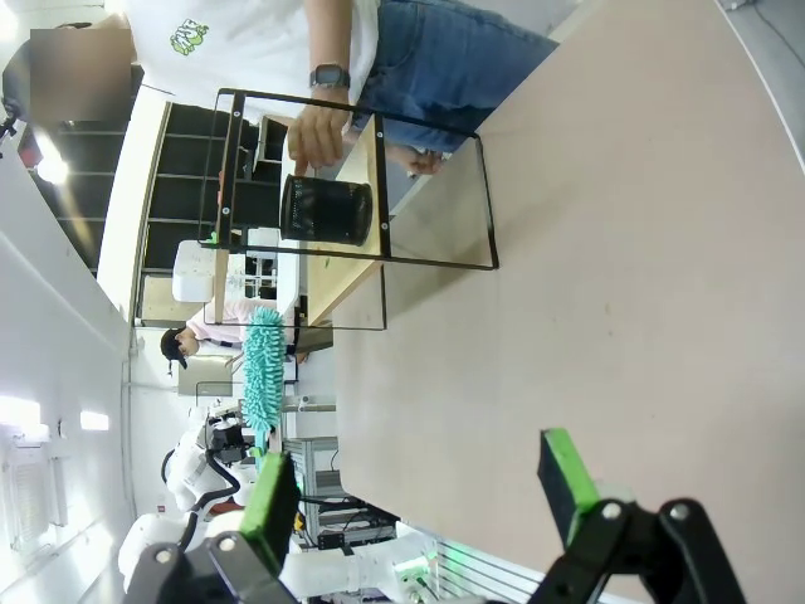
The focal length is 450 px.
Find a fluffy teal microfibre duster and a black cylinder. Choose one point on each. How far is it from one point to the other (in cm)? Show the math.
Fluffy teal microfibre duster: pixel (264, 346), depth ≈ 93.7 cm
Black cylinder: pixel (322, 210), depth ≈ 55.2 cm
Gap across the image ≈ 28.1 cm
Depth gap = 93.7 − 55.2 = 38.5 cm
Total distance = √(gap across the image² + depth gap²) = √(28.1² + 38.5²) = 47.7 cm
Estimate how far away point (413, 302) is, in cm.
80.3
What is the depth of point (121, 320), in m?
4.888
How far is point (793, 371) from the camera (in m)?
0.225
